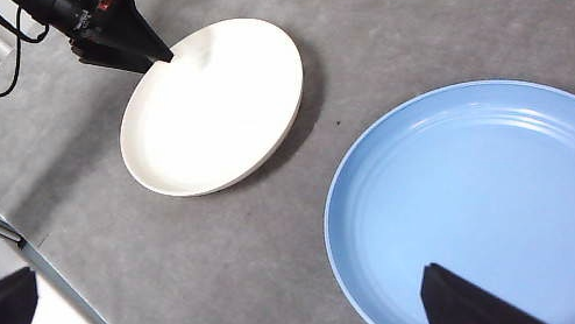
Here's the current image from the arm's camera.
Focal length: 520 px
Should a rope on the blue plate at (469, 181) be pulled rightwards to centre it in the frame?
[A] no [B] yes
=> A
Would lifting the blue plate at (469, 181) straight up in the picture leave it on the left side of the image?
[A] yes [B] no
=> B
